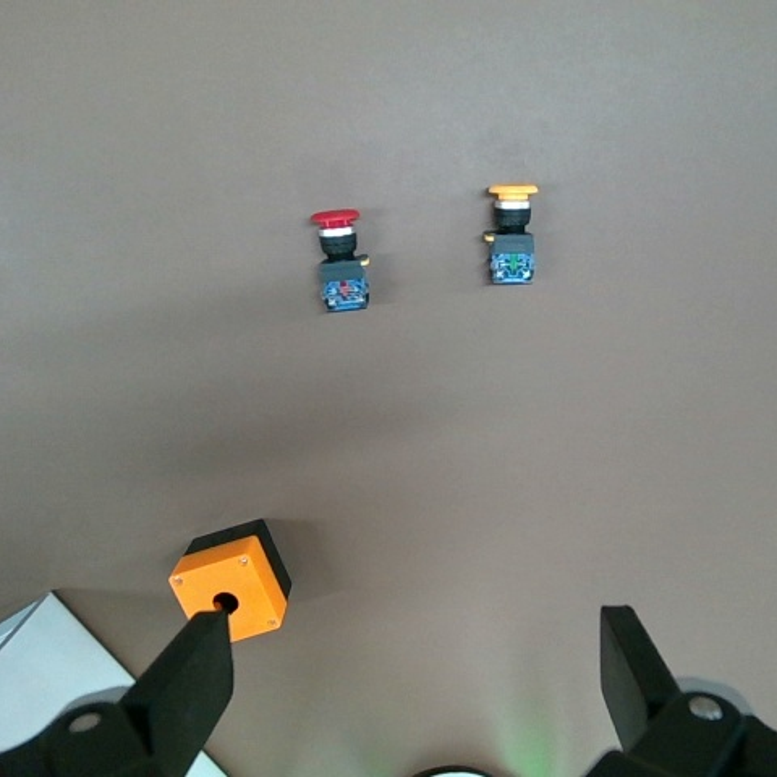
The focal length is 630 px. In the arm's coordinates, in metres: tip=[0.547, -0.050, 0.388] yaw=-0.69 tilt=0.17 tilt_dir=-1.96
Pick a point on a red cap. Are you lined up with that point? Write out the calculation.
Red cap: pixel (329, 219)
Going straight down, the gripper lands at: (416, 336)
Offset right in the picture ≈ -0.062 m
Offset up in the picture ≈ 0.099 m
Picture right, in the arm's axes = (cos(yaw), sin(yaw)) = (cos(-0.69), sin(-0.69)) = (0.771, -0.637)
Picture up, in the arm's axes = (-sin(yaw), cos(yaw)) = (0.637, 0.771)
Move = offset right * picture right + offset up * picture up = -0.062 * (0.771, -0.637) + 0.099 * (0.637, 0.771) = (0.015, 0.116) m
Goal = tip + move = (0.547, -0.050) + (0.015, 0.116) = (0.562, 0.066) m
Length of the move = sqrt(0.015^2 + 0.116^2) = 0.117 m
Lined up (within 0.02 m)? 0.117 >= 0.02, so no
